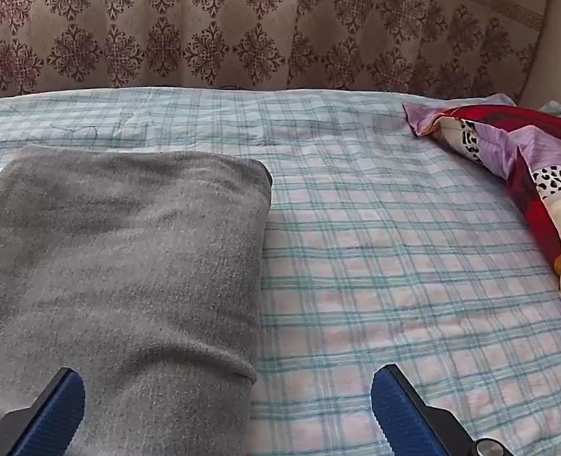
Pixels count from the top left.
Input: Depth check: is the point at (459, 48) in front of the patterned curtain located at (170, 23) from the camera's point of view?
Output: no
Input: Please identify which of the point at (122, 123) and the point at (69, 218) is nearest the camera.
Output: point at (69, 218)
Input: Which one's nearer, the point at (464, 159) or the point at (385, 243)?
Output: point at (385, 243)
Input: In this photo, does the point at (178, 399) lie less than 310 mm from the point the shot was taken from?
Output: yes
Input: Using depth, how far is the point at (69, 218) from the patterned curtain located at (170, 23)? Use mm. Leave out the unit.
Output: 667
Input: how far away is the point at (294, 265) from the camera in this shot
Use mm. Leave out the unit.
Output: 319
